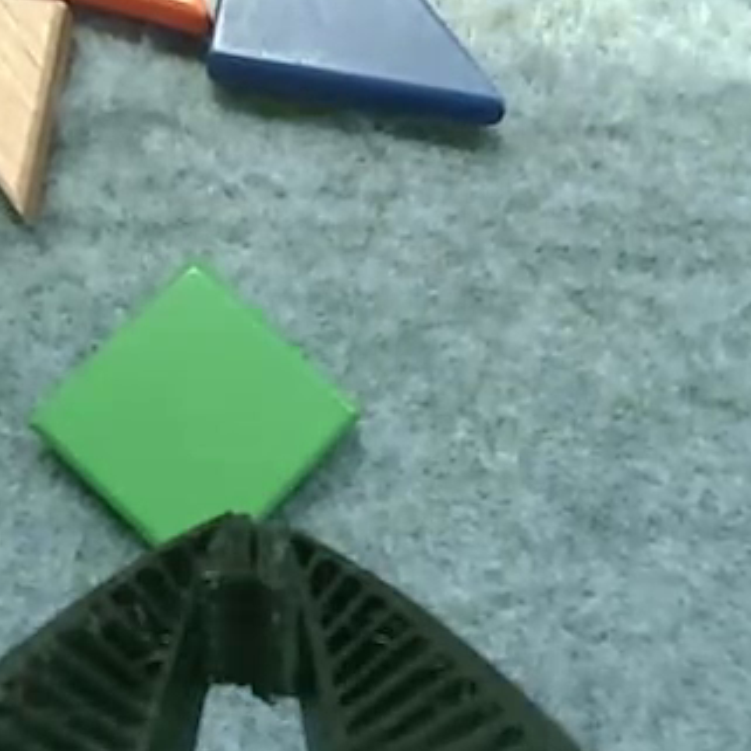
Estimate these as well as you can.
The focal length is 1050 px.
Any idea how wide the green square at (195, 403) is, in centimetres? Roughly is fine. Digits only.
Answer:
4
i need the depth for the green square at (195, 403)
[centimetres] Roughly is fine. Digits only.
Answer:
16
